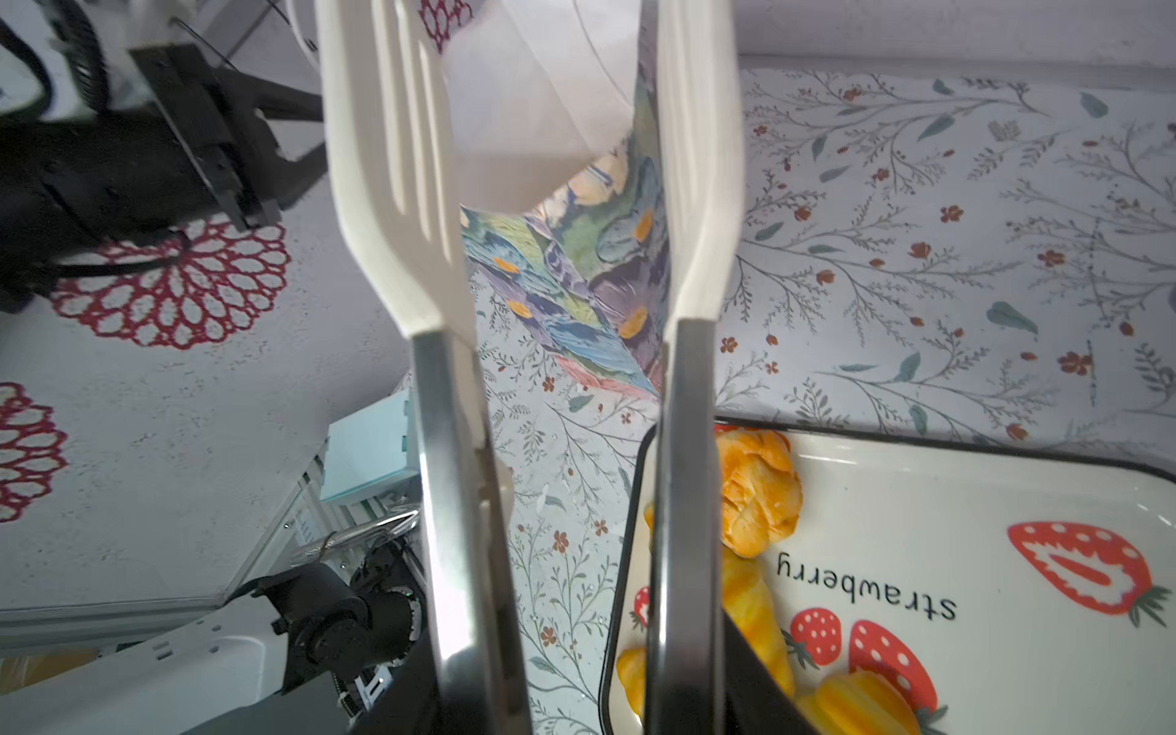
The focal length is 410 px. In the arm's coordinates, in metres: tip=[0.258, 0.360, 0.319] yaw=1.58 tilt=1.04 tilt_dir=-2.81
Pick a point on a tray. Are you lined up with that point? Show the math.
Tray: pixel (986, 577)
Spot straight below the gripper: (579, 592)
Gap right in the picture ≈ 0.144 m
Gap up in the picture ≈ 0.006 m
Picture right, in the arm's axes = (cos(yaw), sin(yaw)) = (cos(1.58), sin(1.58)) = (-0.009, 1.000)
Picture up, in the arm's axes = (-sin(yaw), cos(yaw)) = (-1.000, -0.009)
Move = gap right × picture right + gap up × picture up = 0.144 × (-0.009, 1.000) + 0.006 × (-1.000, -0.009) = (-0.007, 0.144) m
New position = tip + move = (0.258, 0.360) + (-0.007, 0.144) = (0.251, 0.504) m
Length of the move = √((-0.007)² + 0.144²) = 0.144 m
Lined up (within 0.02 m)? 0.144 ≥ 0.02, so no
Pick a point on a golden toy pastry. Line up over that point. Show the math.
Golden toy pastry: pixel (761, 483)
Spot straight below the gripper: (579, 592)
Gap right in the picture ≈ 0.024 m
Gap up in the picture ≈ 0.066 m
Picture right, in the arm's axes = (cos(yaw), sin(yaw)) = (cos(1.58), sin(1.58)) = (-0.009, 1.000)
Picture up, in the arm's axes = (-sin(yaw), cos(yaw)) = (-1.000, -0.009)
Move = gap right × picture right + gap up × picture up = 0.024 × (-0.009, 1.000) + 0.066 × (-1.000, -0.009) = (-0.066, 0.023) m
New position = tip + move = (0.258, 0.360) + (-0.066, 0.023) = (0.192, 0.383) m
Length of the move = √((-0.066)² + 0.023²) = 0.070 m
Already lined up (within 0.02 m)? 0.070 ≥ 0.02, so no
